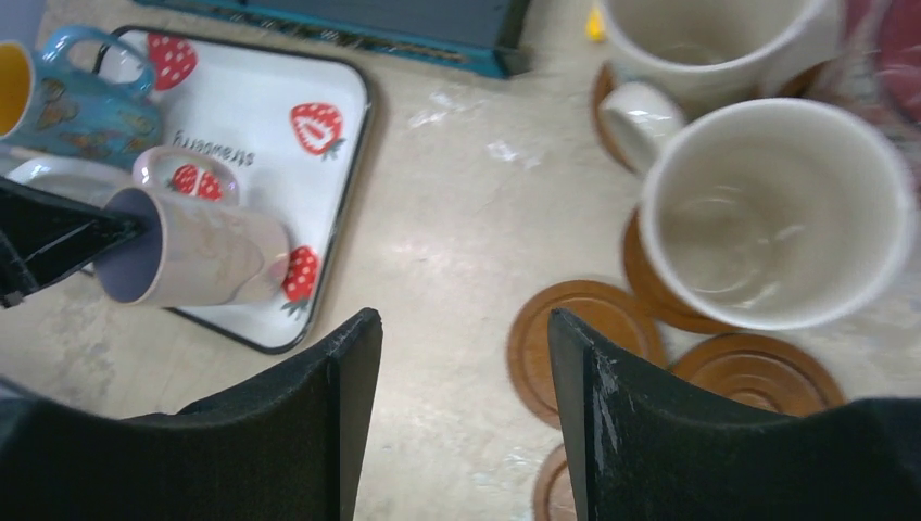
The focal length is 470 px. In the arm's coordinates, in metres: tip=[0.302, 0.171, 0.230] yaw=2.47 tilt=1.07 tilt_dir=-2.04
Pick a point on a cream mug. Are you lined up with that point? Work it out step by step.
Cream mug: pixel (778, 216)
Spot straight below the gripper: (569, 324)
Error right in the picture ≈ 0.129 m
Error up in the picture ≈ 0.060 m
Picture right, in the arm's axes = (cos(yaw), sin(yaw)) = (cos(2.47), sin(2.47)) = (-0.783, 0.622)
Picture up, in the arm's axes = (-sin(yaw), cos(yaw)) = (-0.622, -0.783)
Move = error right × picture right + error up × picture up = 0.129 × (-0.783, 0.622) + 0.060 × (-0.622, -0.783) = (-0.138, 0.033) m
Goal = tip + move = (0.302, 0.171) + (-0.138, 0.033) = (0.164, 0.204) m
Distance to move = √((-0.138)² + 0.033²) = 0.142 m
Lined up (within 0.02 m)? 0.142 ≥ 0.02, so no
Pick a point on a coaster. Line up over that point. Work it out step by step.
Coaster: pixel (749, 368)
Spot straight below the gripper: (569, 324)
Error right in the picture ≈ 0.115 m
Error up in the picture ≈ -0.030 m
Picture right, in the arm's axes = (cos(yaw), sin(yaw)) = (cos(2.47), sin(2.47)) = (-0.783, 0.622)
Picture up, in the arm's axes = (-sin(yaw), cos(yaw)) = (-0.622, -0.783)
Move = error right × picture right + error up × picture up = 0.115 × (-0.783, 0.622) + (-0.030) × (-0.622, -0.783) = (-0.071, 0.095) m
Goal = tip + move = (0.302, 0.171) + (-0.071, 0.095) = (0.231, 0.266) m
Distance to move = √((-0.071)² + 0.095²) = 0.119 m
Already lined up (within 0.02 m)? 0.119 ≥ 0.02, so no
